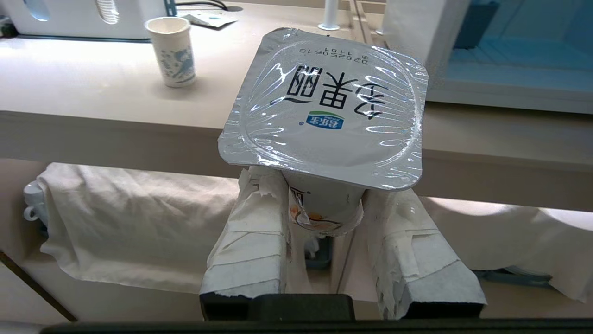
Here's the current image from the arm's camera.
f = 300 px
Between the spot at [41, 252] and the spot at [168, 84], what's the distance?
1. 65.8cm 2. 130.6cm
1

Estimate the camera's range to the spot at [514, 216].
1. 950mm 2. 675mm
2

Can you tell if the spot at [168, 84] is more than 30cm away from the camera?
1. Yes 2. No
1

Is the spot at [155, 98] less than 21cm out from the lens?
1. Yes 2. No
2

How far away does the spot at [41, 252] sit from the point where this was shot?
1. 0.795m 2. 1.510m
1

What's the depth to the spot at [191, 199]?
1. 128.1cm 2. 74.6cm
2

